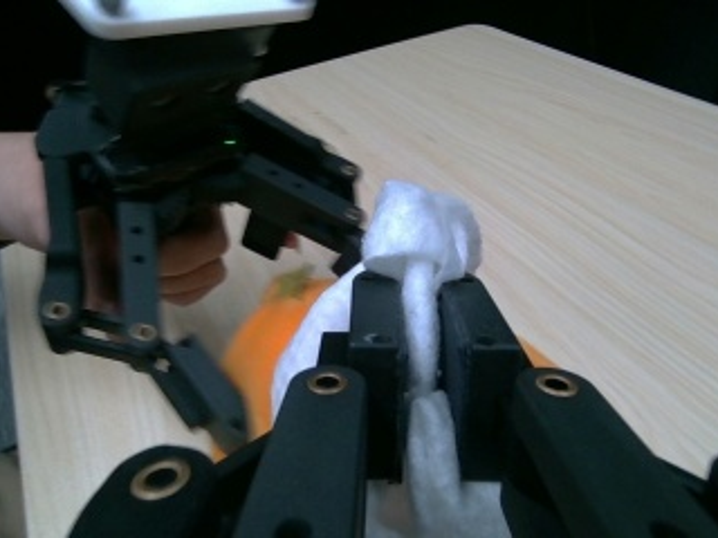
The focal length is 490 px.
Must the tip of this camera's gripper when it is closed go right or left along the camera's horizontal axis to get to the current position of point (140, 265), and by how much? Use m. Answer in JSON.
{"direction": "left", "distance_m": 0.076}

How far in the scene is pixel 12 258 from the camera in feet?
1.110

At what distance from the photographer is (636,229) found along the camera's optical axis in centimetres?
33.0

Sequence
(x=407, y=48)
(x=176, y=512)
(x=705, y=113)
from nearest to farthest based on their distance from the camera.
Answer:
1. (x=176, y=512)
2. (x=705, y=113)
3. (x=407, y=48)

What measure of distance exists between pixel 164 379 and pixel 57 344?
1.24 inches

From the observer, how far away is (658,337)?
261 millimetres

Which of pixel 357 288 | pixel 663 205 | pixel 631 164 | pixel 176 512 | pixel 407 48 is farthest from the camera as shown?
pixel 407 48

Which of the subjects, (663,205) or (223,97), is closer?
(223,97)

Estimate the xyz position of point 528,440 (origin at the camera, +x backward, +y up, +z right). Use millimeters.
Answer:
(-62, -22, 22)

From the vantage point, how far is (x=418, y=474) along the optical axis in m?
0.077

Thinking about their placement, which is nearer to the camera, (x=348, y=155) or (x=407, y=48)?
(x=348, y=155)

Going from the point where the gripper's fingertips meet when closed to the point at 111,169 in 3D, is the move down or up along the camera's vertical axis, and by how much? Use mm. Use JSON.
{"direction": "up", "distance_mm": 38}

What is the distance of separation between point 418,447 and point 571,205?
319 millimetres

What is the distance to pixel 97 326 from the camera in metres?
0.143

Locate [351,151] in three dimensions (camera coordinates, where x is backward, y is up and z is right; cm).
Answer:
(-42.4, 10.2, -0.7)

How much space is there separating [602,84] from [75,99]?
509 mm

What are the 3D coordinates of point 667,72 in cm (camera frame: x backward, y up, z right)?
(-138.3, 56.4, 88.7)

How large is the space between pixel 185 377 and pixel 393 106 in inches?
16.12

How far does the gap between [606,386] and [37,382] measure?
297mm

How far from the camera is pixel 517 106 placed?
475mm

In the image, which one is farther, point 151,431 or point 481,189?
point 481,189

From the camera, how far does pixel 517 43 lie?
1.975 ft

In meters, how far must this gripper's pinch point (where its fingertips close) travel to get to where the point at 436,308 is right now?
0.022

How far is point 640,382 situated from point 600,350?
24mm

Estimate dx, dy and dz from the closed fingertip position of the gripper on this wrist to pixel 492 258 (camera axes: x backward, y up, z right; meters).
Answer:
(-0.202, 0.013, 0.076)

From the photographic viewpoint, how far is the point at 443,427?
8.0 centimetres

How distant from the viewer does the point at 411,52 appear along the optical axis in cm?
59.9
